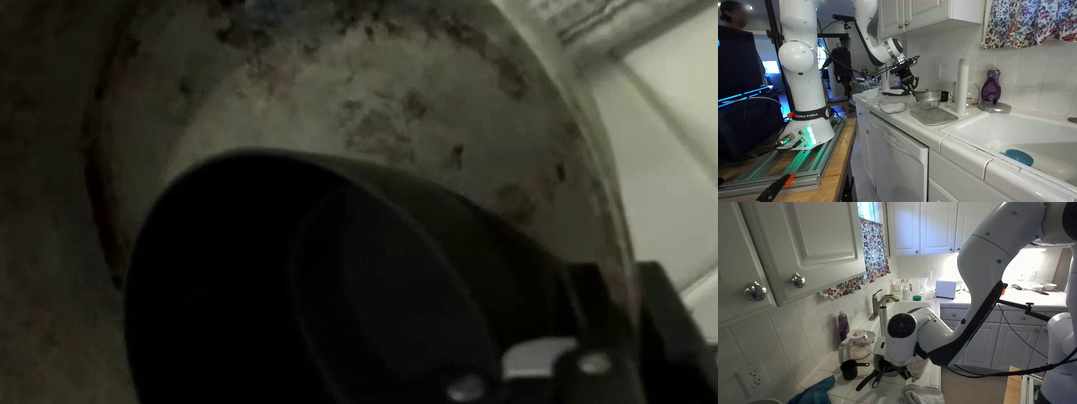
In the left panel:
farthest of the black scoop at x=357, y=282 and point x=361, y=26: the black scoop at x=357, y=282
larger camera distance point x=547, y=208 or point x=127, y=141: point x=127, y=141
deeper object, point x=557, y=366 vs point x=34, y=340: point x=34, y=340
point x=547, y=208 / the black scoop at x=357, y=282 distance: 6.7 cm
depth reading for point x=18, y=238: 24.1 cm
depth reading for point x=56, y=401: 23.3 cm
